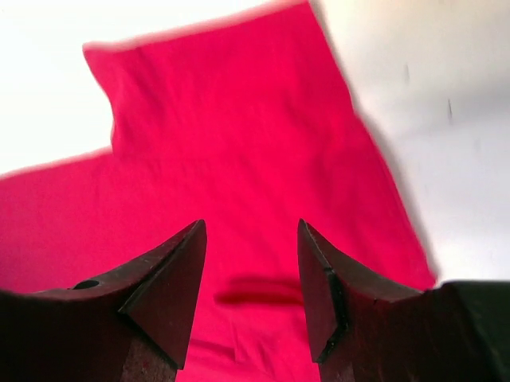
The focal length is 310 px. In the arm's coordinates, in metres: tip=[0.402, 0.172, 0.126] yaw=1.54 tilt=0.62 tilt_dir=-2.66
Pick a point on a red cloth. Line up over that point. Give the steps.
Red cloth: at (240, 134)
Where the gripper would land: (302, 168)
Offset right in the picture: about -0.052 m
Offset up in the picture: about 0.024 m
Picture right, in the arm's axes = (cos(yaw), sin(yaw)) = (cos(1.54), sin(1.54)) = (0.031, 1.000)
Picture up, in the arm's axes = (-sin(yaw), cos(yaw)) = (-1.000, 0.031)
Move = offset right * picture right + offset up * picture up = -0.052 * (0.031, 1.000) + 0.024 * (-1.000, 0.031) = (-0.026, -0.051) m
Goal = tip + move = (0.402, 0.172) + (-0.026, -0.051) = (0.376, 0.121) m
Distance to move = sqrt((-0.026)^2 + (-0.051)^2) = 0.057 m
Lined up to begin with (within 0.02 m)? 0.057 >= 0.02, so no
